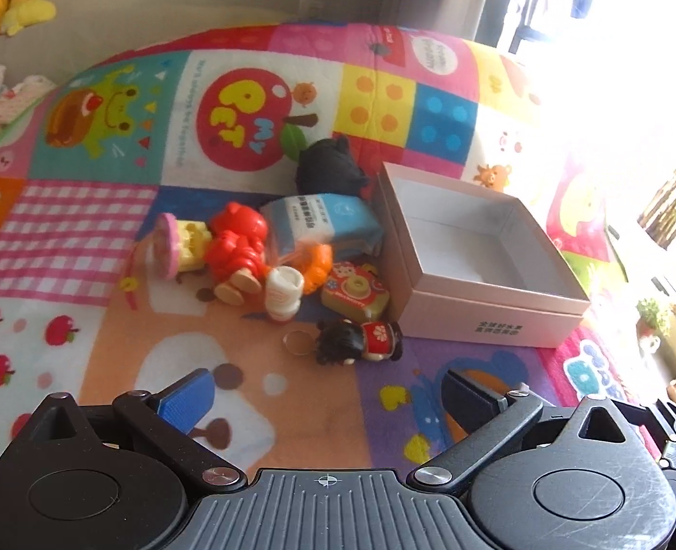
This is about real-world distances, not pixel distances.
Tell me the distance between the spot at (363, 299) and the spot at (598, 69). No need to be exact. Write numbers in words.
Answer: two hundred seventy-four centimetres
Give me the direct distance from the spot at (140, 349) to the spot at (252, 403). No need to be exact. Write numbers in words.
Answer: nine centimetres
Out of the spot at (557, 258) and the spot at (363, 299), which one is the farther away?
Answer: the spot at (557, 258)
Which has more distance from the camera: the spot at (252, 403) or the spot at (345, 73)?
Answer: the spot at (345, 73)
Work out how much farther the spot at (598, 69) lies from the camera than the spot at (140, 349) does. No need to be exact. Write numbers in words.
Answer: one hundred forty-seven centimetres
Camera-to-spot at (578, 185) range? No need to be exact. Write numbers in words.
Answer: fifty-three centimetres
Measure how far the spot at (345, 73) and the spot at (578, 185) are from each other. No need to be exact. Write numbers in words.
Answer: forty-six centimetres
